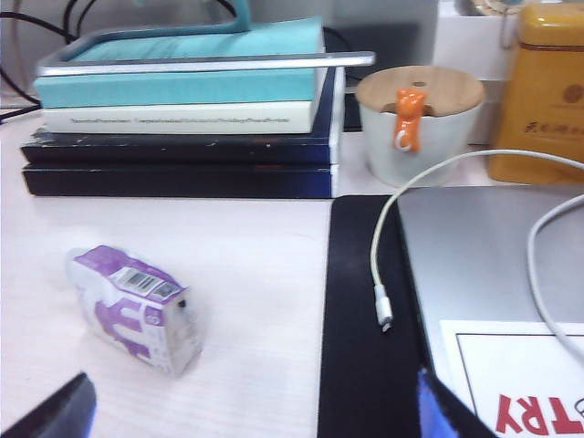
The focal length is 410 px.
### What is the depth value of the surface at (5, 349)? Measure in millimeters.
256 mm

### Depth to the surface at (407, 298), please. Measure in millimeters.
260 mm

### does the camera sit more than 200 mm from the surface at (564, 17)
yes

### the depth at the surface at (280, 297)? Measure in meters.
0.277 m

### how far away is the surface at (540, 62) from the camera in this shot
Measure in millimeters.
308 mm

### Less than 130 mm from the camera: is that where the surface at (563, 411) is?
no

